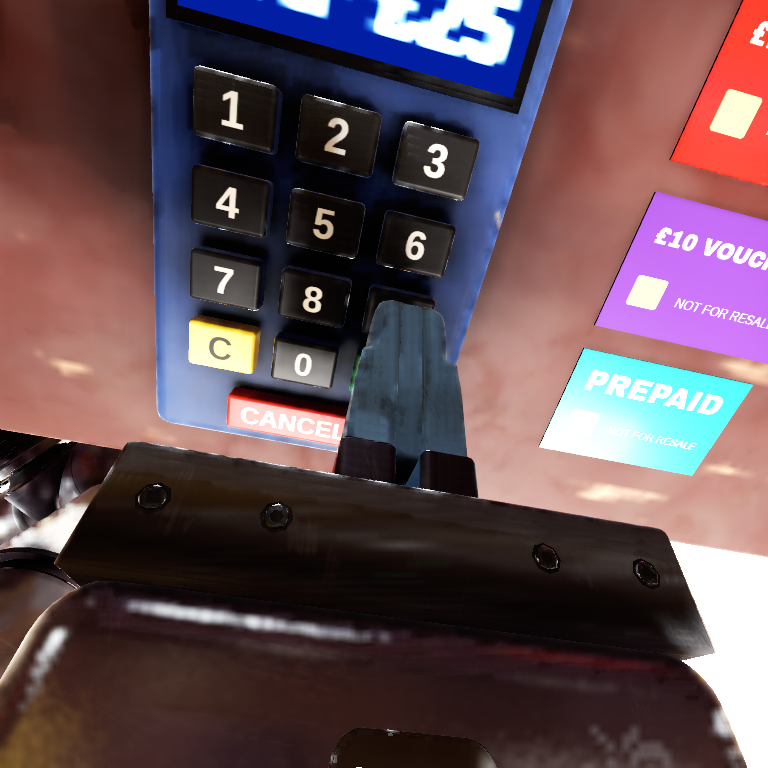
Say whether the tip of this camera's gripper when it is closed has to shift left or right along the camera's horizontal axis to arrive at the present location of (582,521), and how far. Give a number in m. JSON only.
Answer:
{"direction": "right", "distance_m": 0.031}

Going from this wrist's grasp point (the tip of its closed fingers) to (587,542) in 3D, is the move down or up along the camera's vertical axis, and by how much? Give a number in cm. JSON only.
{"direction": "down", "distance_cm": 3.8}

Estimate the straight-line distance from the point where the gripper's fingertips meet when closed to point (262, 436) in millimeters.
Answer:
68

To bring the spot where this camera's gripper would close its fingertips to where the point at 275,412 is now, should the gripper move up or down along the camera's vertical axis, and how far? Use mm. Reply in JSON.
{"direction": "down", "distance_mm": 21}

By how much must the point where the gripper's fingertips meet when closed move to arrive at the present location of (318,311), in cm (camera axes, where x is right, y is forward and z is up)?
(-2.6, 0.1, 1.3)

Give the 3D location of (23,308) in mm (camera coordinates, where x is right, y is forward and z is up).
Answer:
(-153, 172, 32)

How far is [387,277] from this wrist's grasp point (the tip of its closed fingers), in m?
0.025

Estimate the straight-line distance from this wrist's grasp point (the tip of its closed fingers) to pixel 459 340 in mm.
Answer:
27

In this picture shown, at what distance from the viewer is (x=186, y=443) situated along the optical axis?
0.664ft

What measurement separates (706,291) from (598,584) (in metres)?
0.164

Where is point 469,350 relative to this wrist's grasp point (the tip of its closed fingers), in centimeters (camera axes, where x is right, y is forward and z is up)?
(3.4, 5.2, 0.4)

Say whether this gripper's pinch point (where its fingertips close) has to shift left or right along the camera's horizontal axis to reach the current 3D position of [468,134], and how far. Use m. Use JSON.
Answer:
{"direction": "right", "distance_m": 0.020}

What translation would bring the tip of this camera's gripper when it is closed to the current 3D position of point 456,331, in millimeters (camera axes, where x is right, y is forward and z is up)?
(21, 12, 8)

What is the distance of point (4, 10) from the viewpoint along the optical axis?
13.1 centimetres

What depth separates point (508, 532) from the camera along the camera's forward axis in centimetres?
6.7

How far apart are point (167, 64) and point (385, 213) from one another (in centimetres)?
6.9

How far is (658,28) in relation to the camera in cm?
13.5

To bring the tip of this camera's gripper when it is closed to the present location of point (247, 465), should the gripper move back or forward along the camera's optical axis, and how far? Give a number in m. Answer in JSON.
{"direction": "back", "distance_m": 0.066}

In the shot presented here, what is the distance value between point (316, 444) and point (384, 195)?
9.4cm

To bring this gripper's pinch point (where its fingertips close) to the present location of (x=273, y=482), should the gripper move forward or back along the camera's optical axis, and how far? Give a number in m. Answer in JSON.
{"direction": "back", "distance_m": 0.067}
